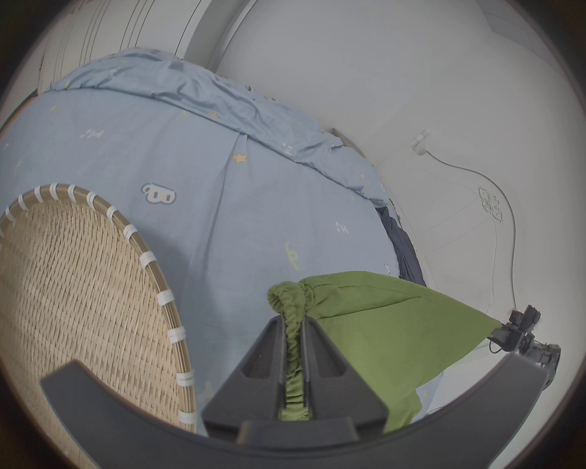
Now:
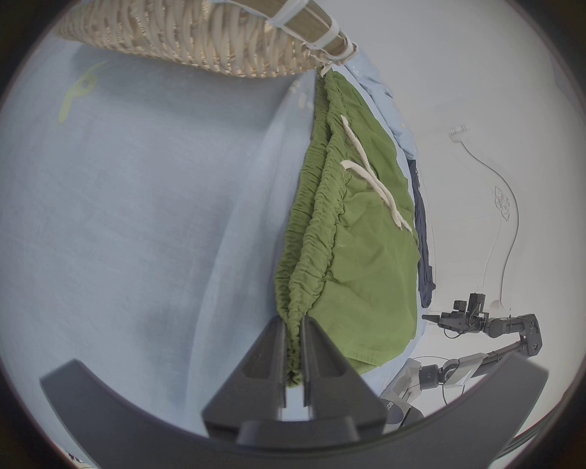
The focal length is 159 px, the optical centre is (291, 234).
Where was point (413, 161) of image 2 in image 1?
[384, 208]
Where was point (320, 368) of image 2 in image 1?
on the gripper
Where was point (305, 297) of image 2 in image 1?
moved
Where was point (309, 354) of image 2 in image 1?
on the gripper
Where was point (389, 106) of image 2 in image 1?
[339, 166]
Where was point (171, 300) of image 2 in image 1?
out of view
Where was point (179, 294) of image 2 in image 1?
out of view
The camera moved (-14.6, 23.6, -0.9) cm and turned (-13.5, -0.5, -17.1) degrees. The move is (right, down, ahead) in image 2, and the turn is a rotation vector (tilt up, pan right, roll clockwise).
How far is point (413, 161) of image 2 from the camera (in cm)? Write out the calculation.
In image 1: (384, 208)
Lens distortion: too large to triangulate
Depth ≈ 64.4 cm
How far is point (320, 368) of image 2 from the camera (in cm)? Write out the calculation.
In image 1: it moves with the camera, so can't triangulate
Depth ≈ 5.1 cm
